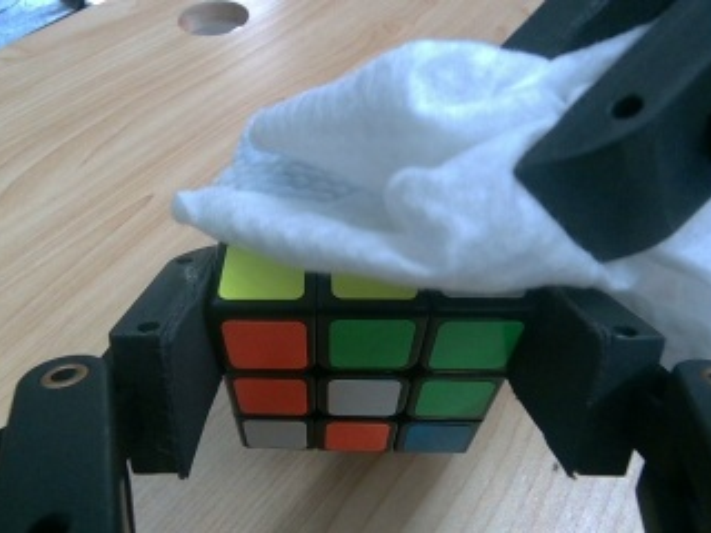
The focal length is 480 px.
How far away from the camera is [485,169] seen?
0.057m

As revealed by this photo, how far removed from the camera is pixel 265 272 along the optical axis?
0.247 feet

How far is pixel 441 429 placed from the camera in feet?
0.312

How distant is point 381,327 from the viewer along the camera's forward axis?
2.93 inches

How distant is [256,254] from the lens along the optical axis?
76mm

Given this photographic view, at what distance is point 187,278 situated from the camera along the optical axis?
0.075m

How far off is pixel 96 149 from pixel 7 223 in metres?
0.058

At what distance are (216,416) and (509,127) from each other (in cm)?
14.5

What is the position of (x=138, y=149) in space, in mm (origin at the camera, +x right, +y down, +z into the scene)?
(-114, -62, 246)

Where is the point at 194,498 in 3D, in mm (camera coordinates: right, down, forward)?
(-52, 74, 150)

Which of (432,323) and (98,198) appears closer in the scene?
(432,323)

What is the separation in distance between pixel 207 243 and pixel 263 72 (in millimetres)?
135

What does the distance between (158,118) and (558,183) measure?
10.11 inches

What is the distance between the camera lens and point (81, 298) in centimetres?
19.1

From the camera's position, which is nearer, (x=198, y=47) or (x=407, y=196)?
(x=407, y=196)

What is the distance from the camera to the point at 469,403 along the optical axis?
89mm

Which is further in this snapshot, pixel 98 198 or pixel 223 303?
pixel 98 198

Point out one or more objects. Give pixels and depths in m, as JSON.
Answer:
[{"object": "white wipe", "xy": [403, 187], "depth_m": 0.063}]
